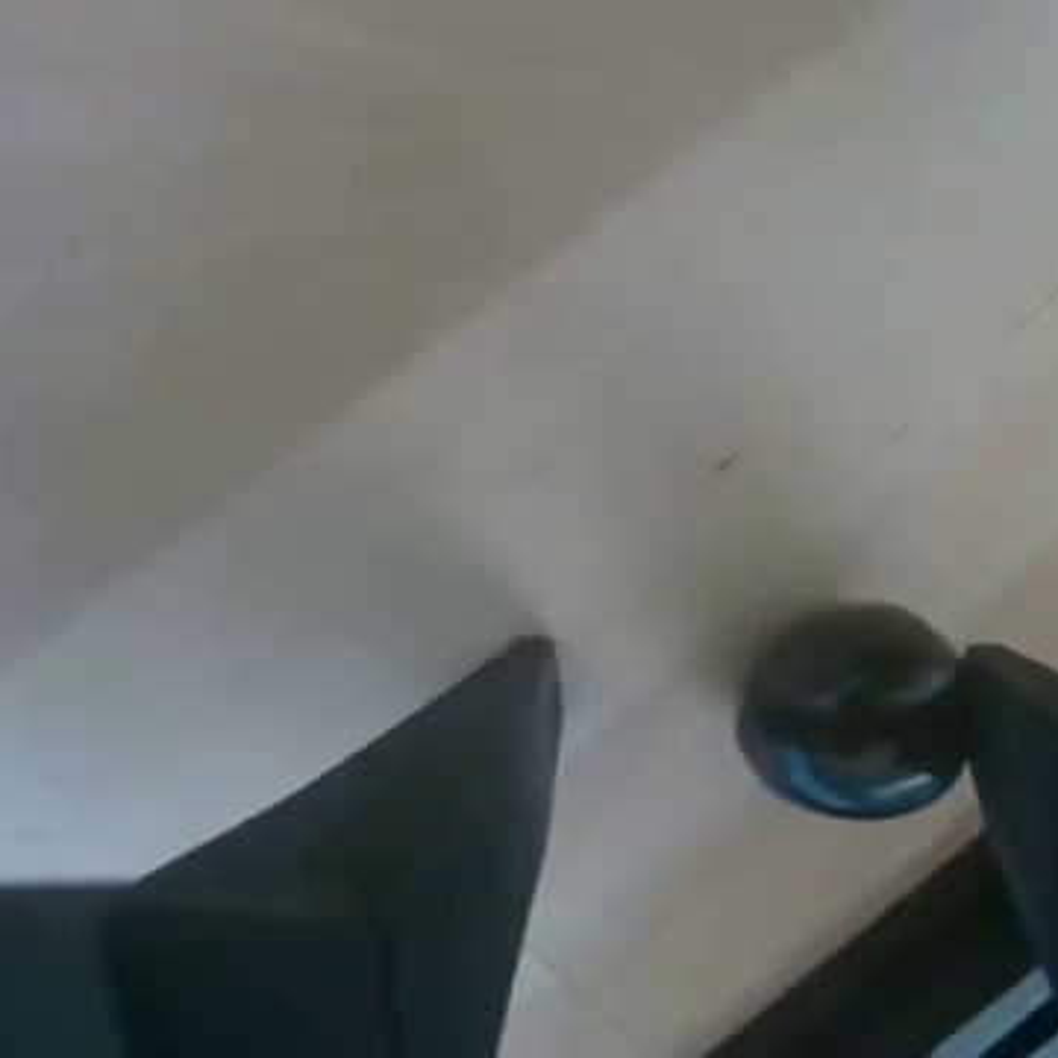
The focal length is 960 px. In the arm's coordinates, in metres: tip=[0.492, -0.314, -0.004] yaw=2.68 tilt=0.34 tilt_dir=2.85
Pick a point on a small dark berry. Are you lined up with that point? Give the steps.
Small dark berry: pixel (850, 709)
Spot straight below the gripper: (737, 689)
Gap right in the picture ≈ 0.004 m
Gap up in the picture ≈ 0.006 m, ignoring height (the point only appears below the landing spot because of the viewpoint)
Picture right, in the arm's axes = (cos(yaw), sin(yaw)) = (cos(2.68), sin(2.68)) = (-0.895, 0.445)
Picture up, in the arm's axes = (-sin(yaw), cos(yaw)) = (-0.445, -0.895)
Move = gap right × picture right + gap up × picture up = 0.004 × (-0.895, 0.445) + 0.006 × (-0.445, -0.895) = (-0.006, -0.004) m
New position = tip + move = (0.492, -0.314) + (-0.006, -0.004) = (0.486, -0.318) m
Length of the move = √((-0.006)² + (-0.004)²) = 0.007 m
Lined up (within 0.02 m)? 0.007 < 0.02, so yes
